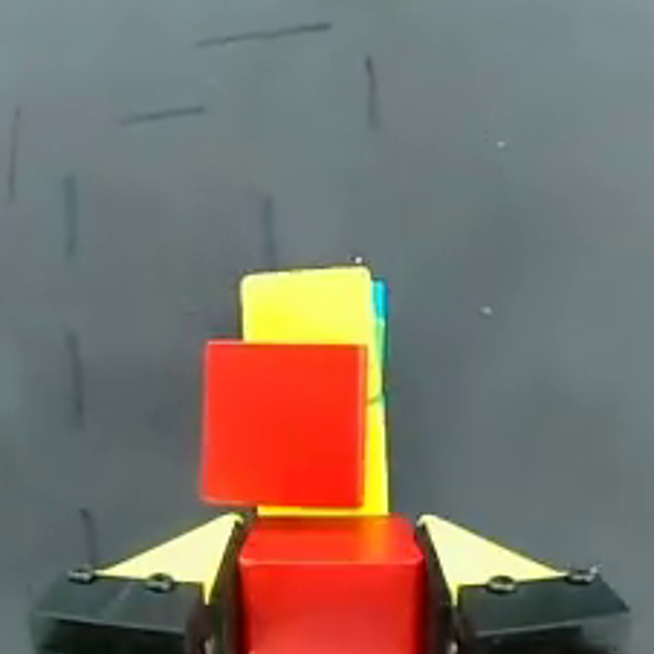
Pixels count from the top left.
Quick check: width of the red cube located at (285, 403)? Approximately 0.029m.
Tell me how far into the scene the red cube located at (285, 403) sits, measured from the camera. Approximately 0.108m.
